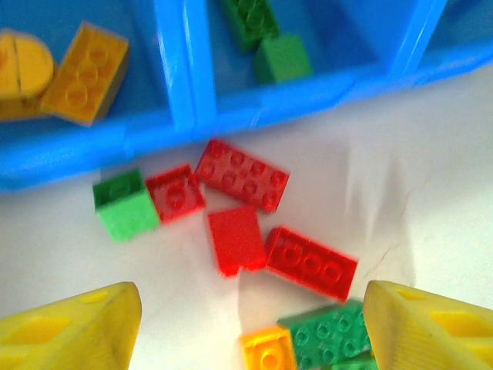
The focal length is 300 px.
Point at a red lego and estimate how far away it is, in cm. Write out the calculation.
Location: (226, 169)
Opposite edges: (201, 156), (281, 195)
Apparent size = √((281 - 201)² + (195 - 156)²) = 89 px
Actual size ≈ 6.2 cm
Depth = focal length · actual size / apparent size = 300 · 6.2 / 89 = 20.9 cm
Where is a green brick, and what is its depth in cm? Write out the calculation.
Location: (124, 204)
Opposite edges: (112, 178), (135, 234)
Apparent size = √((135 - 112)² + (234 - 178)²) = 61 px
Actual size ≈ 4.0 cm
Depth = focal length · actual size / apparent size = 300 · 4.0 / 61 = 19.7 cm
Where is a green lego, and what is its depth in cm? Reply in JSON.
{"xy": [329, 335], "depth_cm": 20.4}
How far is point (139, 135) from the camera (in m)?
0.166
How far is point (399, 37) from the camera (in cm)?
19.3
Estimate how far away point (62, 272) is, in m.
0.193
